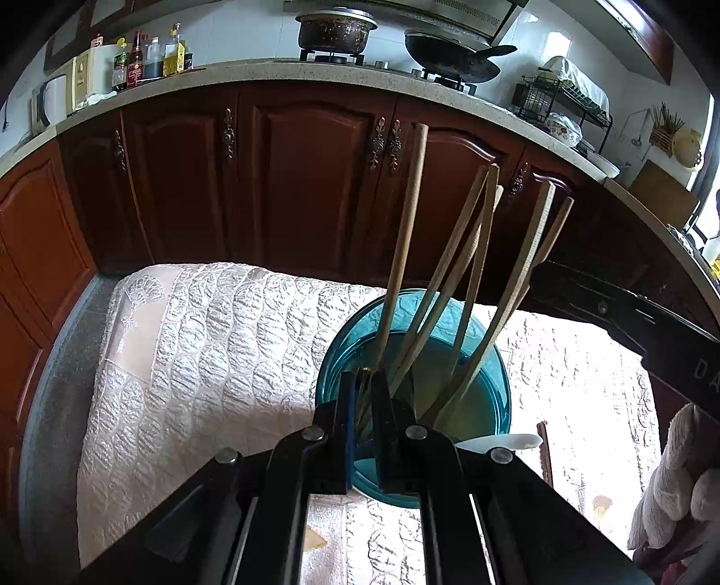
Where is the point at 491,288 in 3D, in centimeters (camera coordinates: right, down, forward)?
(54.5, -8.5, 104.9)

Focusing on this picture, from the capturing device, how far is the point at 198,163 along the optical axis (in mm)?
617

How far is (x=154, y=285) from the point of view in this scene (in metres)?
0.25

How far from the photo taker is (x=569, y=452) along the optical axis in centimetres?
24.3

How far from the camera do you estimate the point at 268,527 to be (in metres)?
0.04

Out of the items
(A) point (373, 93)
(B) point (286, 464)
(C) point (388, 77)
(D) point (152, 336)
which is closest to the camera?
(B) point (286, 464)

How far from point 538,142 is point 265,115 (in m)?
0.76

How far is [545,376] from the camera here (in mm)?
297

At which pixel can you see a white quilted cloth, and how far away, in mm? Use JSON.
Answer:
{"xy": [203, 360], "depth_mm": 235}

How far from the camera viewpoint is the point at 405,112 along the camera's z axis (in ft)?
1.85

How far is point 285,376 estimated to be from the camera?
254 millimetres

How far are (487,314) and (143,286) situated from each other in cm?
40.8

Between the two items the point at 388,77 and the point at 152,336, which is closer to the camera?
the point at 152,336

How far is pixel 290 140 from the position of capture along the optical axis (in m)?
0.61

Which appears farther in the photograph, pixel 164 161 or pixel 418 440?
pixel 164 161

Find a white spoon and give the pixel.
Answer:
[504,443]

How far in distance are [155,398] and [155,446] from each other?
0.05 meters

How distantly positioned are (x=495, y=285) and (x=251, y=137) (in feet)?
3.35

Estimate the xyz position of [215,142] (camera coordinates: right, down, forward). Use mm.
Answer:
(-394, -456, 579)

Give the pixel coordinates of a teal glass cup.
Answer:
(477, 387)
